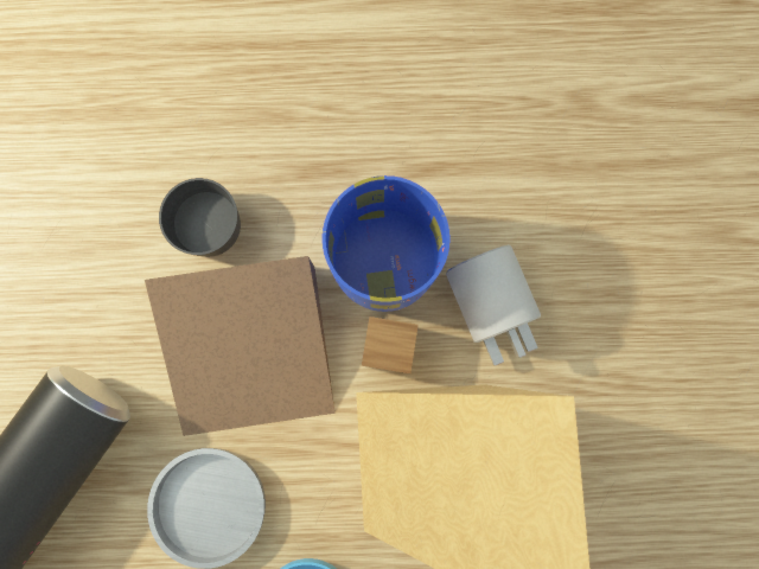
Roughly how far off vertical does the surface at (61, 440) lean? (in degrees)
~68 deg
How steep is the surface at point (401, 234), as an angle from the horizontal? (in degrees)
~0 deg
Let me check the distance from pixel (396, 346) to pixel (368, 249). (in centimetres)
~6.7 centimeters
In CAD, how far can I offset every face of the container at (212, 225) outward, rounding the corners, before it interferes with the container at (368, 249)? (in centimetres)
~5.7 centimeters
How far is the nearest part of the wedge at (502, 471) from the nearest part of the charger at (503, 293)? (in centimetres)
~1.2 centimeters
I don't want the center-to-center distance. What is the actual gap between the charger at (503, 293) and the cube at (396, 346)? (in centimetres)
~2.8 centimeters
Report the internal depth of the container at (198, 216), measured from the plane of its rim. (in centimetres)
~2.0 centimeters
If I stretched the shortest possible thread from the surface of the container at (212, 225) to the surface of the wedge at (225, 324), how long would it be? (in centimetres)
~1.3 centimeters
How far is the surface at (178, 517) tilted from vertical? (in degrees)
~90 deg
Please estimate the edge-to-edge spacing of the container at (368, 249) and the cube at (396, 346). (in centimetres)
~0.5 centimeters
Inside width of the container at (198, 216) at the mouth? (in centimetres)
~4.4 centimeters
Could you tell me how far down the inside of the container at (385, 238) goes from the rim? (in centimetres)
~6.9 centimeters
